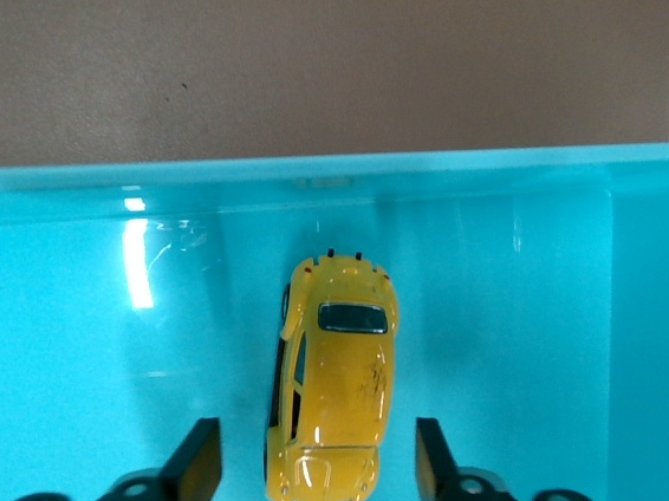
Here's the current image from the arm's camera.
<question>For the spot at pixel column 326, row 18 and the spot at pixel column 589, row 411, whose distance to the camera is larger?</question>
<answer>Farther: the spot at pixel column 589, row 411</answer>
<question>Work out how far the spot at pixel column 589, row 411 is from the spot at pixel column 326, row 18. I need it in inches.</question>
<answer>Estimated: 9.2 in.</answer>
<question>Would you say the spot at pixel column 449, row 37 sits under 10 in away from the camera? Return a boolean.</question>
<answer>True</answer>
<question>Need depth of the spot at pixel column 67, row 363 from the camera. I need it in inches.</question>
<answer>Somewhere near 7.1 in.</answer>
